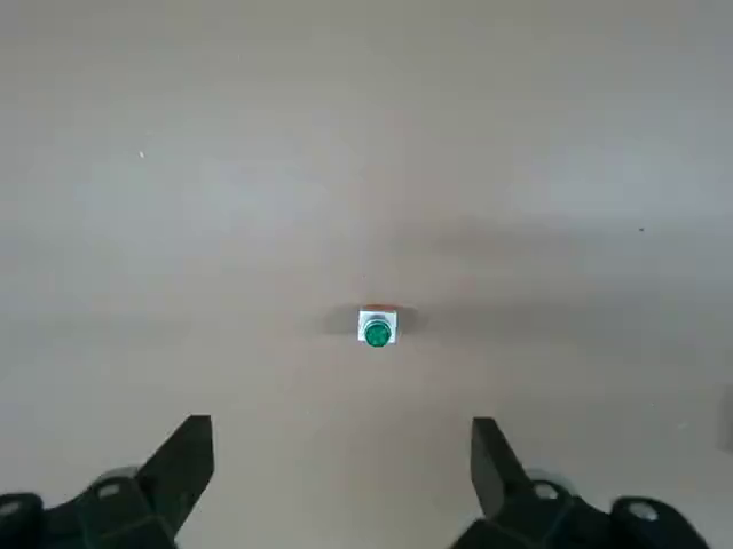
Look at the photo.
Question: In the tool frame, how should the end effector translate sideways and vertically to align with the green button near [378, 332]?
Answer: 0.5 inches right; 1.3 inches down

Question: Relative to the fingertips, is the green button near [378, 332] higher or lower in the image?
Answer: higher

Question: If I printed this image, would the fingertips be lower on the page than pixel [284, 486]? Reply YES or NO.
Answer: NO

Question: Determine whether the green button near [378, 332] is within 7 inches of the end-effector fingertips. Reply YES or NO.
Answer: NO

